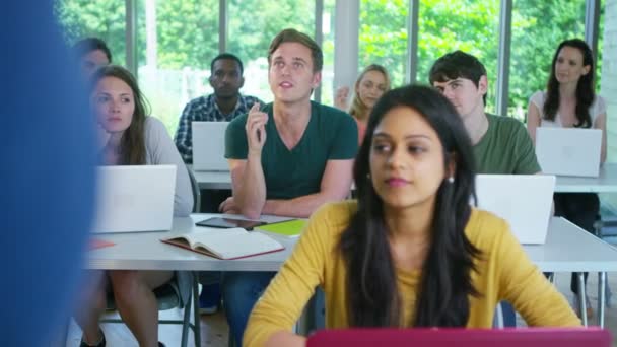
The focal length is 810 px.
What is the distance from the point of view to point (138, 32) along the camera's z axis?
7.93 meters

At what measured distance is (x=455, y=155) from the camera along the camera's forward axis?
1752mm

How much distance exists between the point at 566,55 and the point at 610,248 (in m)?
2.56

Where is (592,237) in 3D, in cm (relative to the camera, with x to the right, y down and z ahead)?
(95, 21, 268)

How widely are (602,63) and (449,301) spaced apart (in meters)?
6.39

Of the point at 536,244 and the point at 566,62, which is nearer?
the point at 536,244

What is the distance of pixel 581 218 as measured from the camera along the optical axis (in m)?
4.43

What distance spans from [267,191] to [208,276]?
933 millimetres

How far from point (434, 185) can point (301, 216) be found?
1347 mm

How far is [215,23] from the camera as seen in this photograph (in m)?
7.92

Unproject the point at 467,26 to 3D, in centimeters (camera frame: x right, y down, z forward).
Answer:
(160, -148, 812)

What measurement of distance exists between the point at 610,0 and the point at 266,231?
573cm

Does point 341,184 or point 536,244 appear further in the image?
point 341,184

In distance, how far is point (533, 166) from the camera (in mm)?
2953

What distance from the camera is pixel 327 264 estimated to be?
1.75 m

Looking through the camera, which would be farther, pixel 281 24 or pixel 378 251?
pixel 281 24

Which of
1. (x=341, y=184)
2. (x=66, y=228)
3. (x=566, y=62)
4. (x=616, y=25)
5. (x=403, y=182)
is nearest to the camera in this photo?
(x=66, y=228)

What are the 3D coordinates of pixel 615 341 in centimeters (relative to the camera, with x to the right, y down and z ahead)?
(147, 80, 384)

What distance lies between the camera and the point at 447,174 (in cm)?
175

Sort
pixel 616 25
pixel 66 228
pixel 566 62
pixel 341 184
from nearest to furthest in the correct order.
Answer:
1. pixel 66 228
2. pixel 341 184
3. pixel 566 62
4. pixel 616 25

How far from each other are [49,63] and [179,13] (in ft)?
25.0

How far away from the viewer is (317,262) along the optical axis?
1.73 metres

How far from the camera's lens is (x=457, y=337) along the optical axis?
3.02 feet
